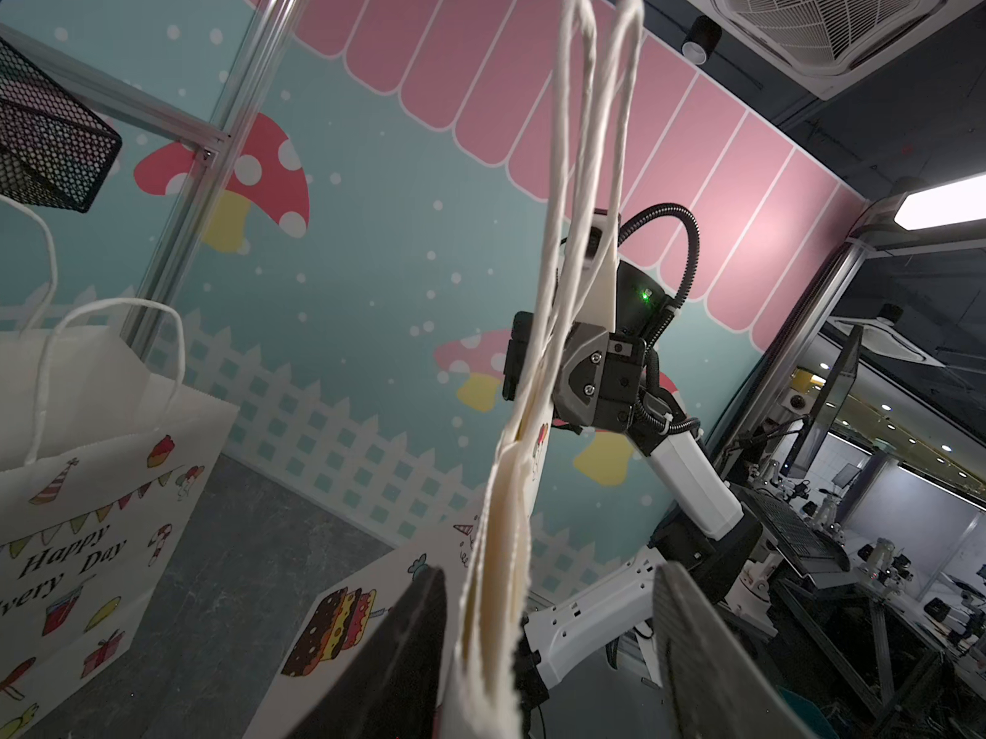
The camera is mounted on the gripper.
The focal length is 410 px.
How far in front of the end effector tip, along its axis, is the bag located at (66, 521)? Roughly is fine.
14 cm.

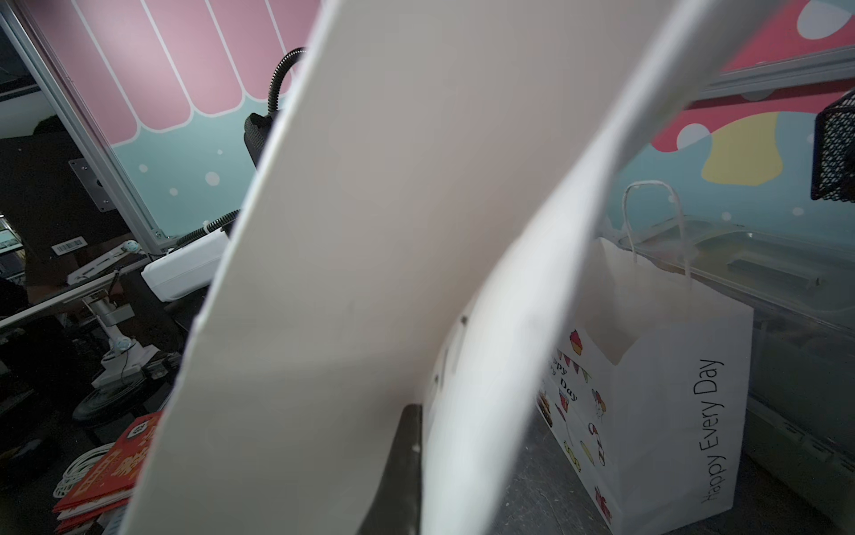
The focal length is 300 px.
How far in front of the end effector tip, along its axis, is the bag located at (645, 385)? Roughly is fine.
14 cm.

